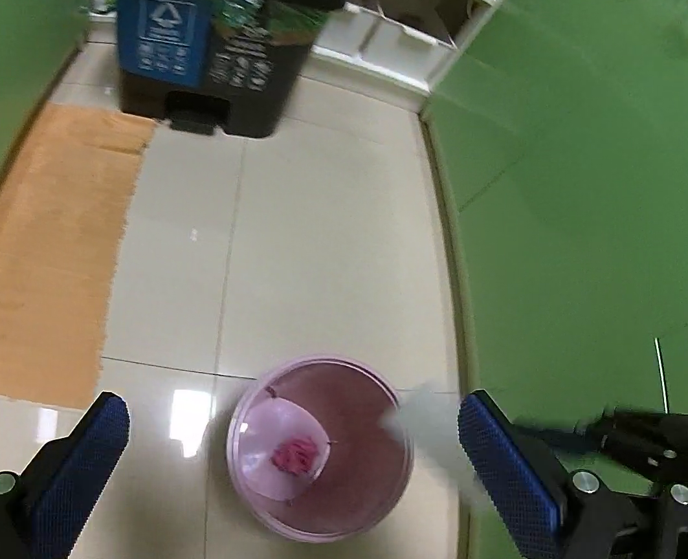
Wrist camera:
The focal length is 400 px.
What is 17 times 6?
102
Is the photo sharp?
No, it's somewhat blurry.
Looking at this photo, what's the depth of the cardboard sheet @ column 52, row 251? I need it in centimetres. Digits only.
53.1
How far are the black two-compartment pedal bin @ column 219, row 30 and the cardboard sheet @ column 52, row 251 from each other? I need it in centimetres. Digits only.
46.3
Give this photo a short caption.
Gripper above a tiled floor with bins
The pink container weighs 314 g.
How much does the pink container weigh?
The pink container weighs 314 g.
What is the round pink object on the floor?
It is an open pink bin or bucket.
